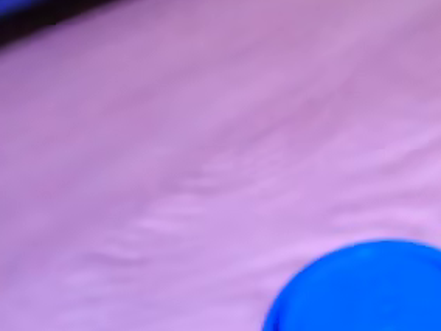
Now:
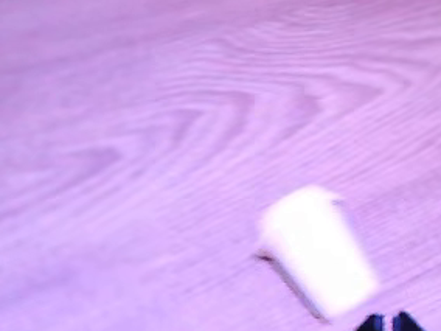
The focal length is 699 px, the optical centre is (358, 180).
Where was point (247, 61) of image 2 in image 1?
[156, 279]
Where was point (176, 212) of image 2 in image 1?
out of view
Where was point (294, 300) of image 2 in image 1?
out of view
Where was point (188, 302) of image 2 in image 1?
out of view
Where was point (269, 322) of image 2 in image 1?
out of view
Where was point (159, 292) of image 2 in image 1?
out of view
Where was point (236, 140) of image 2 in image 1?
out of view
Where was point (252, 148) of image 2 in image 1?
out of view
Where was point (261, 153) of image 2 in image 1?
out of view
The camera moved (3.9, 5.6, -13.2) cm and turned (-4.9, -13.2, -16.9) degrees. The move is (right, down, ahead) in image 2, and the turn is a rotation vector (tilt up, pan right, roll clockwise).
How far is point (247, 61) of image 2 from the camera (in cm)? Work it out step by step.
In image 1: (156, 279)
Lens distortion: small
With the camera's turn undone = (156, 279) rotated by (4.9, 13.2, 16.9) degrees = (311, 179)
Shift in y = 179 - 61 = 118 px
Pixels from centre = 179 - 180 = -1 px
Depth = (focal length * move down - pixels from centre * move ahead) / shift = (699 * 5.6 - (-1) * (-13.2)) / 118 = (3914.4 - 13.2) / 118 = 3901.2 / 118 = 33.1 cm
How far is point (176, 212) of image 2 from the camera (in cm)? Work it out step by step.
In image 1: out of view, so can't triangulate
Depth: about 28.1 cm
